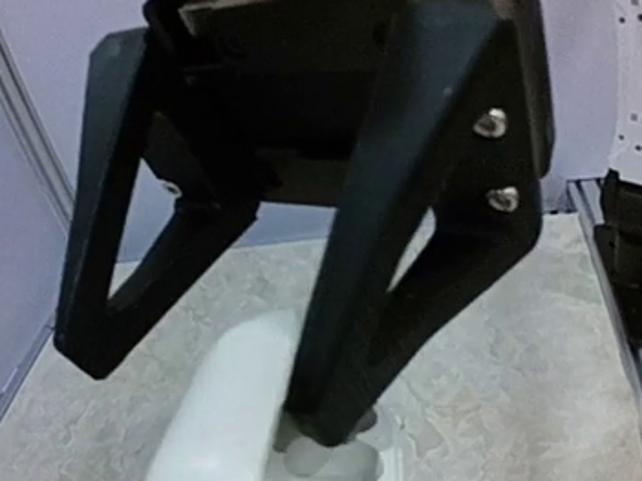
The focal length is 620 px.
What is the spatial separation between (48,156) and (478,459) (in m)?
0.738

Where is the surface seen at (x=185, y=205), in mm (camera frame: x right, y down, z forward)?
(-37, -10, 169)

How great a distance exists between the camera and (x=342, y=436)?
99mm

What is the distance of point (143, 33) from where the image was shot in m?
0.137

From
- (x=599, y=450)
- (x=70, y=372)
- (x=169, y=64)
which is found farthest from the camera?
(x=70, y=372)

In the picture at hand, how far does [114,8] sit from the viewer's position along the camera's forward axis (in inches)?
29.17

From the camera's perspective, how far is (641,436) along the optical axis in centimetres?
46.7

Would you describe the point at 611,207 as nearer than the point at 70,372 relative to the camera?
Yes

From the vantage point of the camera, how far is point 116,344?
0.134 metres

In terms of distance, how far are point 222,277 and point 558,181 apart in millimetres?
469

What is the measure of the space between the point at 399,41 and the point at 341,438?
0.068 metres

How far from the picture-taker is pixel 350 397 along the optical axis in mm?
99

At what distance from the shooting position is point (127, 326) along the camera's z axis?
0.136 m

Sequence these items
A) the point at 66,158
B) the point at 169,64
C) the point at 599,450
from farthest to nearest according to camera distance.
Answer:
1. the point at 66,158
2. the point at 599,450
3. the point at 169,64

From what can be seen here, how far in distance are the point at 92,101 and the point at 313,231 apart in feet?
2.375

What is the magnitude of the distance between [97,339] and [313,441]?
0.192 feet

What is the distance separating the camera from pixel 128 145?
0.133 meters

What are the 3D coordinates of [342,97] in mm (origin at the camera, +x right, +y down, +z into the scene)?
(5, -33, 142)

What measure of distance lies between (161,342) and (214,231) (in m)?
0.595

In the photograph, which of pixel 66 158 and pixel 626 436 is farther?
pixel 66 158

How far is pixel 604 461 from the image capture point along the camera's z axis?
1.506 feet

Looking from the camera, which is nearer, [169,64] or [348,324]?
[348,324]

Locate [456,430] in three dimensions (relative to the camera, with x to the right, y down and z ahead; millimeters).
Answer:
(121, 167, 525)
